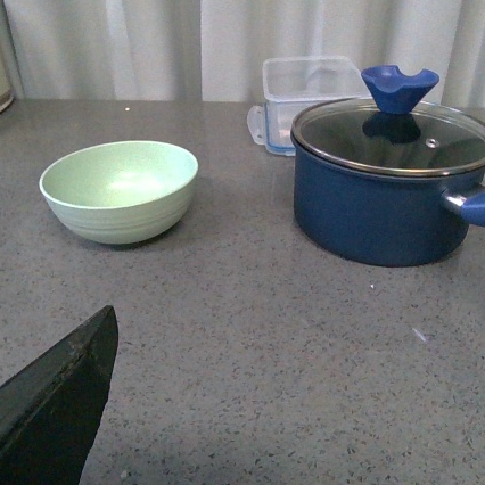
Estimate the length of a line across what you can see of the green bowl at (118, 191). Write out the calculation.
True span: about 12.2 cm
Opposite edges: (41, 192), (192, 192)
Span in pixels = 192 - 41 = 151 px
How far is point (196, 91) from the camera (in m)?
0.767
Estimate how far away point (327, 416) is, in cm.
24.8
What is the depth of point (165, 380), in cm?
27.0
